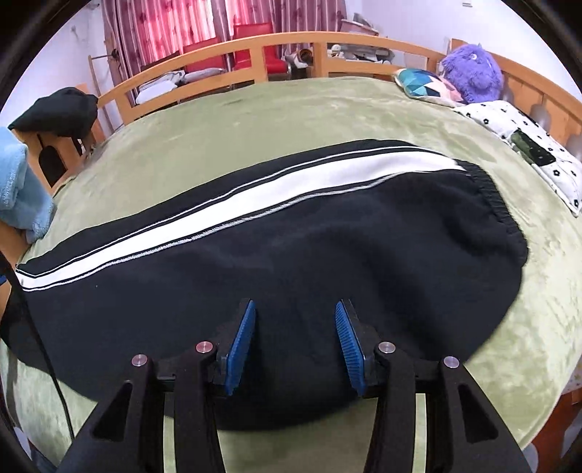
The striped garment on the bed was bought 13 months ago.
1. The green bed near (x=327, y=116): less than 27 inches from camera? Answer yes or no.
Yes.
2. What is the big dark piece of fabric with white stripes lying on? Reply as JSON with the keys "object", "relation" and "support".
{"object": "black garment with white stripes", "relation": "on", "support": "bed with a pale green sheet"}
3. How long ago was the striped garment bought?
13 months ago.
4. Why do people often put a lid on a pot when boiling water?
A lid keeps the heat in, so the water boils faster.
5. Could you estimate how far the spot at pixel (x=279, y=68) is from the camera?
Approx. 50.0 inches.
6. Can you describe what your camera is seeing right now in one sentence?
A black garment with white stripes is spread out on a bed with a pale green sheet and a wooden frame, with my dark gripper with blue-tipped fingers in front of it.
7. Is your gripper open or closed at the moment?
My gripper is open.
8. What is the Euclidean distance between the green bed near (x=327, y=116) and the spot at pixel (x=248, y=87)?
Approx. 19.5 inches.
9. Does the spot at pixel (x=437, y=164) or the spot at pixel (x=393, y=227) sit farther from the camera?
The spot at pixel (x=437, y=164).
